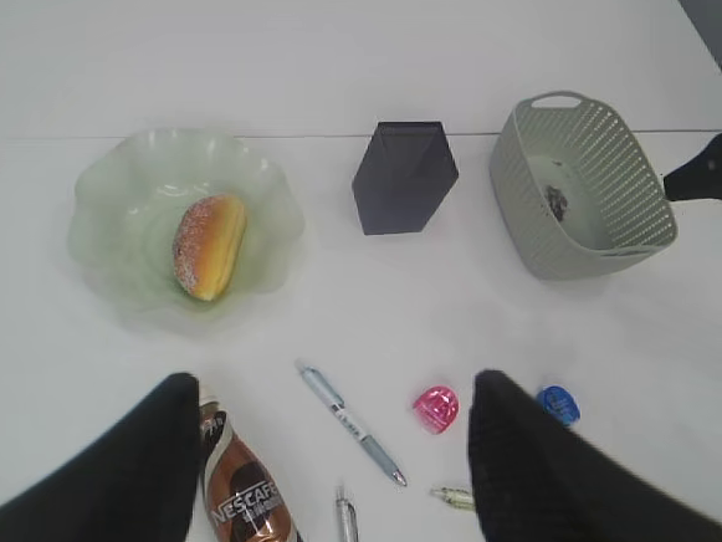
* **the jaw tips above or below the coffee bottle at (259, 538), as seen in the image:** above
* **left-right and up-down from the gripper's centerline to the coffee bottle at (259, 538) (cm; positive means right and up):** [-5.4, -29.3]
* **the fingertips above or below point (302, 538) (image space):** above
